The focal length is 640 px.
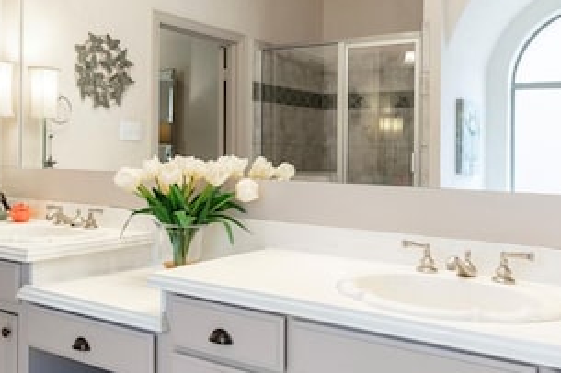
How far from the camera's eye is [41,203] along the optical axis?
8.89ft

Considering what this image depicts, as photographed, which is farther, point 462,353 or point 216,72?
point 216,72

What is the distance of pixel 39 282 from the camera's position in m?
1.99

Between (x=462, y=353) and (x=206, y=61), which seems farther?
(x=206, y=61)

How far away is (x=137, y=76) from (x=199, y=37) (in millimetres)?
336

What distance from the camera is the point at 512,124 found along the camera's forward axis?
5.30 ft

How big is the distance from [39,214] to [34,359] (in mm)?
864

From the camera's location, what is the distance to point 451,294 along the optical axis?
61.7 inches

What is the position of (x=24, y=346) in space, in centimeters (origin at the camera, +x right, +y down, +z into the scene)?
(-77, 48, 198)

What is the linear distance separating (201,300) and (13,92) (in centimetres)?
170

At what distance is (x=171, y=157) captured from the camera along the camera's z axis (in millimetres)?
2319

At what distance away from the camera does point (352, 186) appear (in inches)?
74.4

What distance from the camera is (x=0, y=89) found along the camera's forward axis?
2702mm

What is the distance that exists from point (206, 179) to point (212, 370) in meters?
0.65

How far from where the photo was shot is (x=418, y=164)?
1.75 meters

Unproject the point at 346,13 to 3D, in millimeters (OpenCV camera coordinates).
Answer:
(198, -517, 1876)

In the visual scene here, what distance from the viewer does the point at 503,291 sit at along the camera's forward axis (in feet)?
4.91

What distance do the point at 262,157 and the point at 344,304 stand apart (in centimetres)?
85

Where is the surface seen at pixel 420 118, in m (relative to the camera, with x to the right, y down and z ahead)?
(0.39, -0.19, 1.75)

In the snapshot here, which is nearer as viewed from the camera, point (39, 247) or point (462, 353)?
point (462, 353)

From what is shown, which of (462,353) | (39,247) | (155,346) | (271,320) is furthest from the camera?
(39,247)

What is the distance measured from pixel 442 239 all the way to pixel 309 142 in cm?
52

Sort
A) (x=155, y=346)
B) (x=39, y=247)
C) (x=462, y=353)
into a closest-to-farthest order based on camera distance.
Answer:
(x=462, y=353) → (x=155, y=346) → (x=39, y=247)
